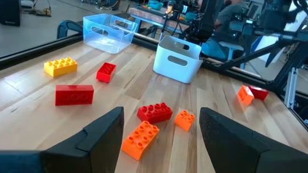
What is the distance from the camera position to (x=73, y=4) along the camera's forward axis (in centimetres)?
432.4

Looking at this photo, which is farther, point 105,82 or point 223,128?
point 105,82

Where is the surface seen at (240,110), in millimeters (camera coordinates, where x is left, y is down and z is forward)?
(-235, 63, 502)

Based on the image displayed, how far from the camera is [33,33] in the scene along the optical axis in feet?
8.32

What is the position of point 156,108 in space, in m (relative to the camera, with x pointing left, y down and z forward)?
(-0.005, 0.043, 0.356)

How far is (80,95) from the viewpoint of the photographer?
12.70 inches

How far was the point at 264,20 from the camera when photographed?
466mm

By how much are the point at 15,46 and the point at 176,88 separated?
2.35m

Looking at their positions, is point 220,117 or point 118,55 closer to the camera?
point 220,117

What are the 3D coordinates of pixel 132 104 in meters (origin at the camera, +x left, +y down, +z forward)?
(0.045, 0.037, 0.380)

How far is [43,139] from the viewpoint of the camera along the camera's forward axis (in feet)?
0.81

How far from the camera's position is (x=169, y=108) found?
364mm

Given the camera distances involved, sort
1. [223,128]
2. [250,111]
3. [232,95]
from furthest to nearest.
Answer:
[232,95] → [250,111] → [223,128]

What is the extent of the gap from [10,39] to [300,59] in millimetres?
2852

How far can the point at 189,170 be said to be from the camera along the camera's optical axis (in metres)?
0.28

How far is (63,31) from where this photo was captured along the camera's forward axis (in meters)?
0.60

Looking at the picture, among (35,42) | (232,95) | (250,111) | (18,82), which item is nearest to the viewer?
(18,82)

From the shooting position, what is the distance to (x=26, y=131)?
251 mm

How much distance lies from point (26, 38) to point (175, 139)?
276.9cm

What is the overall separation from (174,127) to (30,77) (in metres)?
0.30

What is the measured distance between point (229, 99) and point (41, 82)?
1.590 feet

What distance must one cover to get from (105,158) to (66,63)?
382 millimetres
